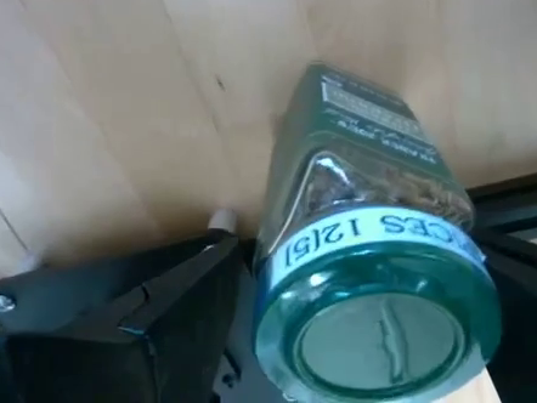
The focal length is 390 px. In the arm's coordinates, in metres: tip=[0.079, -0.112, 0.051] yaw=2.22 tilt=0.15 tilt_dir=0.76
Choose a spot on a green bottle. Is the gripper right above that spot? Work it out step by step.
Green bottle: pixel (367, 282)
Where the gripper would land: (346, 257)
Gap right in the picture ≈ -0.001 m
Gap up in the picture ≈ 0.023 m, after correcting for the viewing angle (in raw pixels, the point is below the landing spot)
Picture right, in the arm's axes = (cos(yaw), sin(yaw)) = (cos(2.22), sin(2.22)) = (-0.605, 0.797)
Picture up, in the arm's axes = (-sin(yaw), cos(yaw)) = (-0.797, -0.605)
Move = gap right · picture right + gap up · picture up = -0.001 · (-0.605, 0.797) + 0.023 · (-0.797, -0.605) = (-0.018, -0.015) m
Goal = tip + move = (0.079, -0.112) + (-0.018, -0.015) = (0.061, -0.127) m
Distance to move = √((-0.018)² + (-0.015)²) = 0.023 m
Lined up (within 0.02 m)? 0.023 ≥ 0.02, so no
